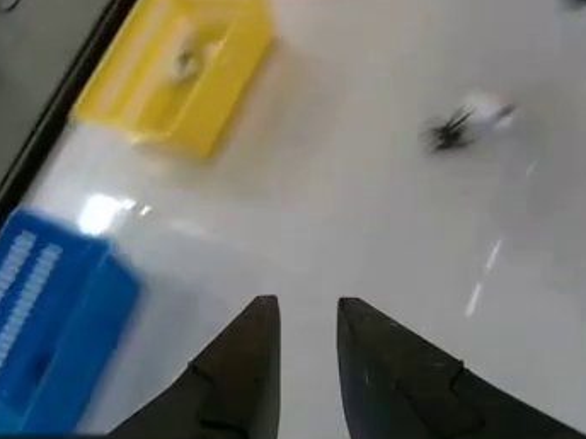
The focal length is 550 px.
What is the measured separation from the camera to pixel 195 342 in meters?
0.368

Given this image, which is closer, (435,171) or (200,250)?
(435,171)

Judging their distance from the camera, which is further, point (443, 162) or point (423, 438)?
point (443, 162)

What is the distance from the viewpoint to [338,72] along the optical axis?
0.416 meters

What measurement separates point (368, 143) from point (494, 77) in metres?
0.090

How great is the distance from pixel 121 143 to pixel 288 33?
172mm

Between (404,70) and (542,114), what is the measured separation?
0.099 meters

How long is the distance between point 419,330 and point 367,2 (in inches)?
10.27

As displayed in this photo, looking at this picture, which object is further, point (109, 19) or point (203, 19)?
point (109, 19)

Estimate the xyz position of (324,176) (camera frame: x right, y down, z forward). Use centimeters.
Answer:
(2.1, -3.0, 38.2)

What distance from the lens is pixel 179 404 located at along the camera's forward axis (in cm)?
6.4

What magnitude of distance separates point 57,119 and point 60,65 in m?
1.812

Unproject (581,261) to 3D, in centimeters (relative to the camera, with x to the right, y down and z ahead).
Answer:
(15.1, 2.2, 29.8)

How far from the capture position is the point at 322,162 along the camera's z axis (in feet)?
1.271

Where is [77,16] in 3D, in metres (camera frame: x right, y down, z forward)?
(-0.886, -0.836, 2.211)

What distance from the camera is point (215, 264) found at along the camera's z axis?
38.7 centimetres

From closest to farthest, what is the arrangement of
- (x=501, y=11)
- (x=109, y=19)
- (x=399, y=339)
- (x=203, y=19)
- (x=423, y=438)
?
(x=423, y=438)
(x=399, y=339)
(x=501, y=11)
(x=203, y=19)
(x=109, y=19)

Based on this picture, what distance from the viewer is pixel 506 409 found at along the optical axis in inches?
2.56

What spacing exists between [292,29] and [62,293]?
284 mm

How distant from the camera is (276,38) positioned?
456 millimetres

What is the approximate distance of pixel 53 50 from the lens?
217.7cm

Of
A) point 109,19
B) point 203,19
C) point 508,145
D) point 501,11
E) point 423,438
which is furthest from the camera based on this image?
point 109,19

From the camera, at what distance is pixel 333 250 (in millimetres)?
356
